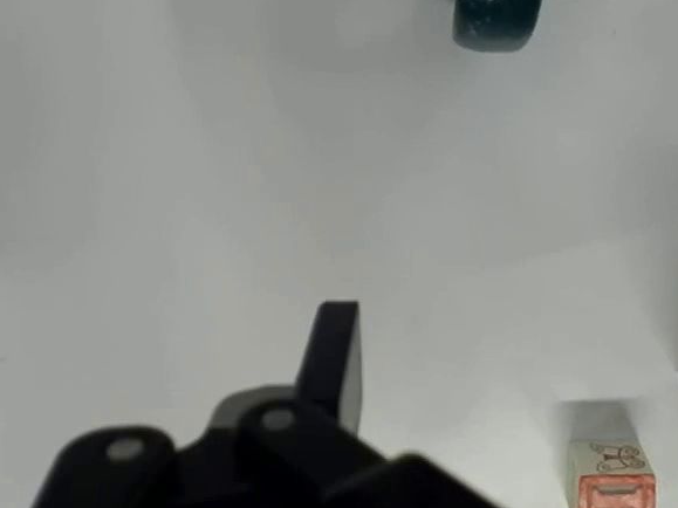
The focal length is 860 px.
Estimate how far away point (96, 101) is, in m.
0.335
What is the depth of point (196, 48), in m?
0.330
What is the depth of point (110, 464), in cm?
10.4
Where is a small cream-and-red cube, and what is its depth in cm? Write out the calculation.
Location: (611, 487)
Opposite edges: (568, 475), (655, 475)
Span in the image = 655 - 568 = 87 px
Actual span ≈ 3.3 cm
Distance from the camera = focal length · actual span / span in the image = 860 · 3.3 / 87 = 32.6 cm
